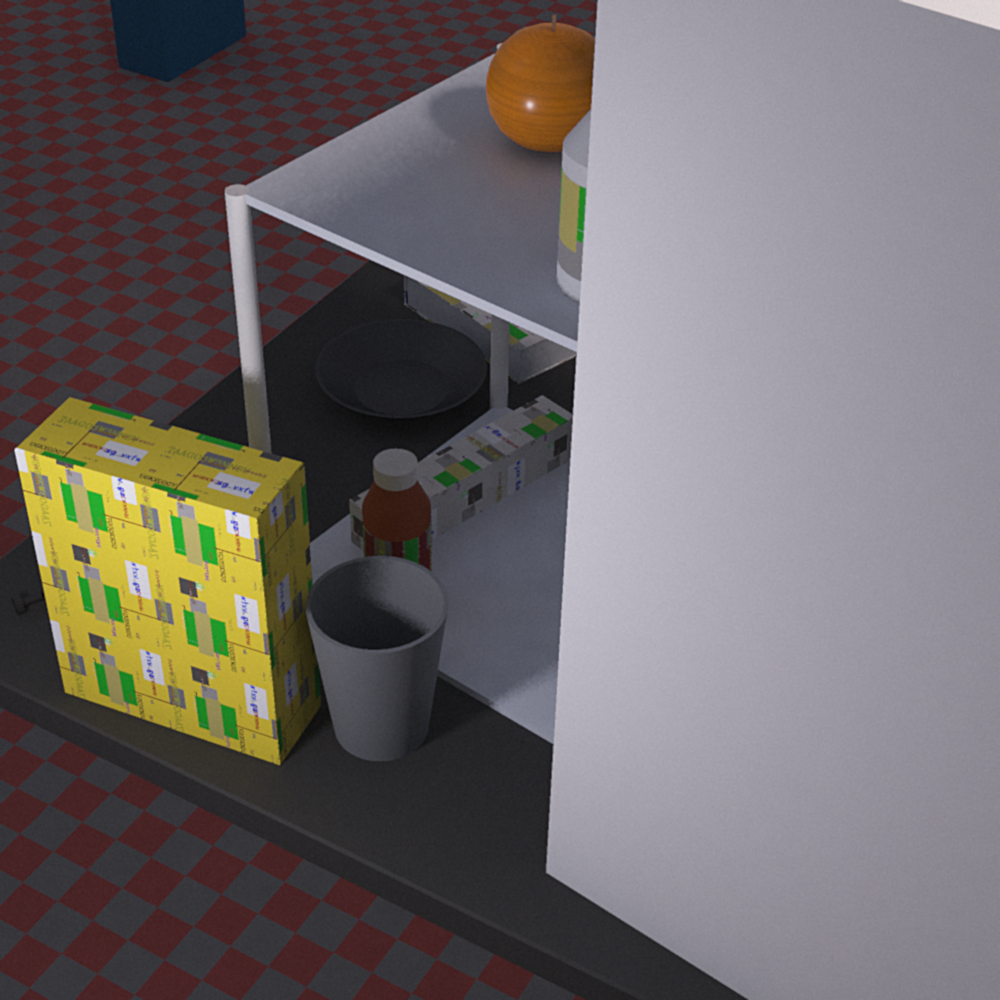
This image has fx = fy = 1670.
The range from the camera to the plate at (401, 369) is 144.6cm.
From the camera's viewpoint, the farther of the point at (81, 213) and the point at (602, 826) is the point at (81, 213).
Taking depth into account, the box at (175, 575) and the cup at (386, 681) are 14.6cm apart.
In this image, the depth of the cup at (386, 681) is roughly 104.5cm.
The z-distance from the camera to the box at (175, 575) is 102.6cm.
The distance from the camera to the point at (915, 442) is 69.3cm.
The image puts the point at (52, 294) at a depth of 324.6cm.
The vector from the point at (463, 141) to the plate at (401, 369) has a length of 37.9cm.
